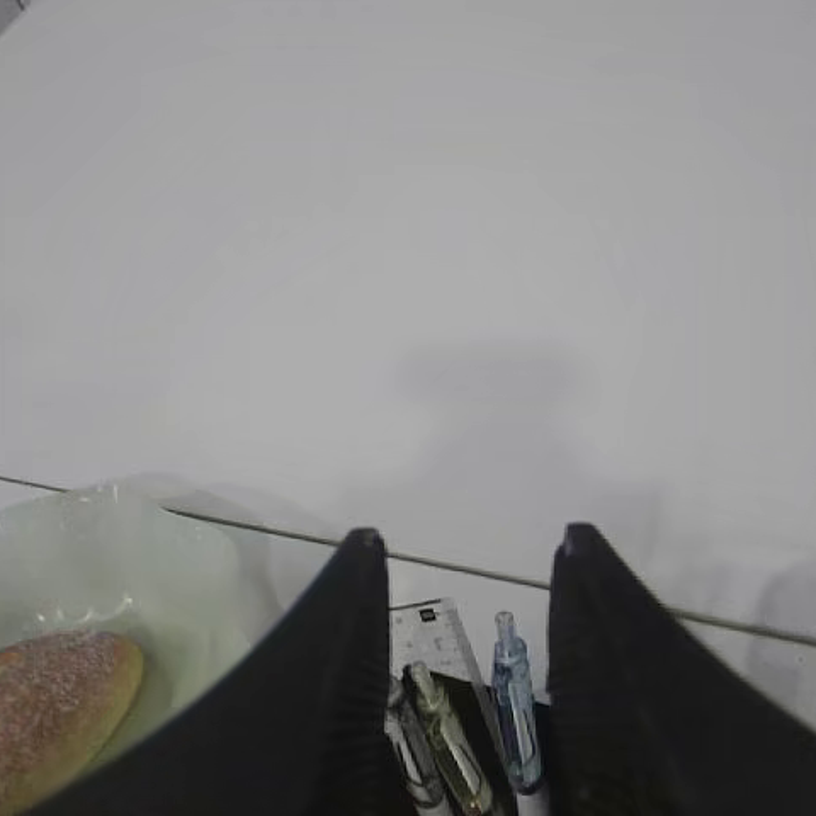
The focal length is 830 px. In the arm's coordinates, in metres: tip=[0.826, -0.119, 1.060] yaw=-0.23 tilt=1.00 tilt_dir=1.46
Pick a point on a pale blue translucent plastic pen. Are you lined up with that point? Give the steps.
Pale blue translucent plastic pen: pixel (514, 735)
Where the gripper would land if lowered vertically: (572, 784)
Error right in the image ≈ -0.015 m
Error up in the image ≈ 0.007 m
Image right, in the arm's axes = (cos(yaw), sin(yaw)) = (cos(-0.23), sin(-0.23)) = (0.974, -0.228)
Image up, in the arm's axes = (-sin(yaw), cos(yaw)) = (0.228, 0.974)
Move = error right * image right + error up * image up = -0.015 * (0.974, -0.228) + 0.007 * (0.228, 0.974) = (-0.013, 0.010) m
Goal = tip + move = (0.826, -0.119) + (-0.013, 0.010) = (0.813, -0.109) m
Distance to move = sqrt((-0.013)^2 + 0.010^2) = 0.016 m
Lined up (within 0.02 m)? 0.016 < 0.02, so yes
